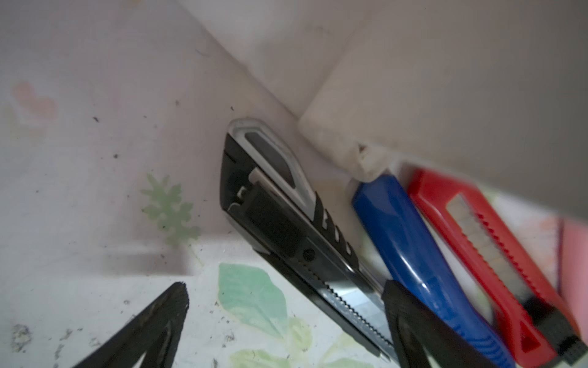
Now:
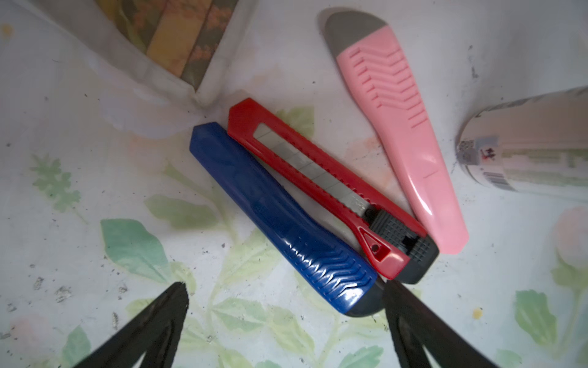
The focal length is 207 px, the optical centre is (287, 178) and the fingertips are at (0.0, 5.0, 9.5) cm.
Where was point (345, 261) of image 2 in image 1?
[491, 346]
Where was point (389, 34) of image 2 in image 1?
out of view
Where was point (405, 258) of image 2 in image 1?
[552, 355]
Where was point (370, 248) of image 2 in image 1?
[520, 339]
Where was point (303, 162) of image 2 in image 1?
[484, 241]
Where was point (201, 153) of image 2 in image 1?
[368, 210]
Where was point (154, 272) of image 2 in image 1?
[269, 325]
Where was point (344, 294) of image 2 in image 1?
out of view
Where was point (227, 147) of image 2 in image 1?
[402, 208]
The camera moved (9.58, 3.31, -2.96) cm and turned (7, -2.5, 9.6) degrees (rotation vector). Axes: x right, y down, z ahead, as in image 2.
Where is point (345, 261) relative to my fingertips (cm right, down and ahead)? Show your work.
In image 1: (491, 346)
Lens distortion: small
Without the rotation = (491, 346) rotated by (-7, 2.5, -9.6) degrees = (566, 358)
Disparity in x = 566 - 345 = 221 px
Pixels from centre = 566 - 287 = 279 px
Depth = (focal length * move right - pixels from centre * move ahead) / disparity = (207 * 9.58 - 279 * (-2.96)) / 221 = (1983.06 - (-825.84)) / 221 = 2808.9 / 221 = 12.7 cm
Right of the camera ≈ 3.6 cm
Down from the camera ≈ 4.8 cm
From the fingertips = (right, down, depth) - fingertips = (3.6, 4.8, 12.7) - (0.0, 5.0, 9.5) = (3.6, -0.2, 3.2) cm
Would the fingertips close on that exact spot? no
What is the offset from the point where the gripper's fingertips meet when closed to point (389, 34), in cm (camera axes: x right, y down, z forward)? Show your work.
In image 1: out of view, so can't triangulate
Depth by eye ≈ 11.2 cm
Right of the camera ≈ 5.5 cm
Down from the camera ≈ -7.3 cm
From the fingertips = (right, down, depth) - fingertips = (5.5, -7.3, 11.2) - (0.0, 5.0, 9.5) = (5.5, -12.3, 1.7) cm
Would the fingertips close on that exact spot? no
